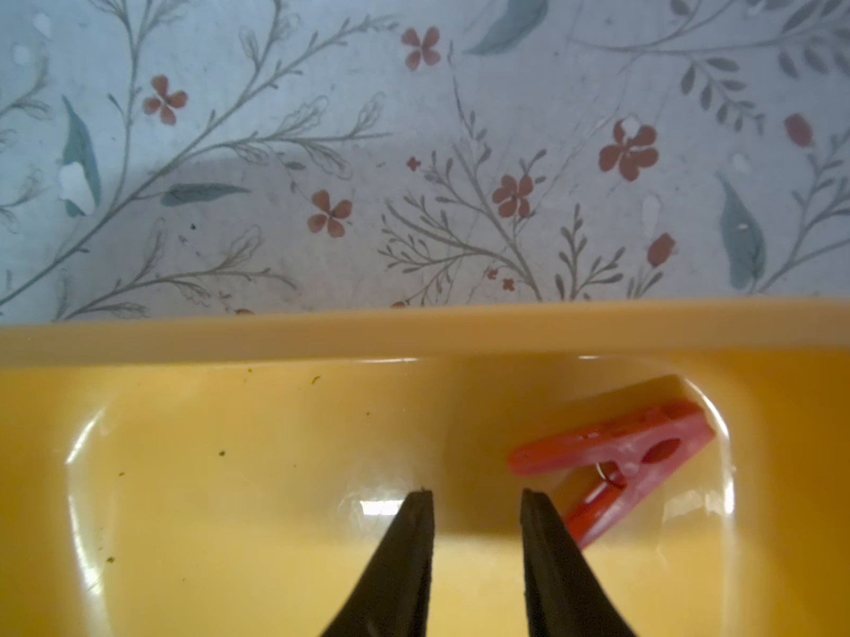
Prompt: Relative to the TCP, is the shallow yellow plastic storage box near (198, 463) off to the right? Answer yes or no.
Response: No

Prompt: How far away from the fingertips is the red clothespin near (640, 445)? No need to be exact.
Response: 5 centimeters

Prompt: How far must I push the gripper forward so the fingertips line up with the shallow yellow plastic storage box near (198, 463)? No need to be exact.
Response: 2 centimeters

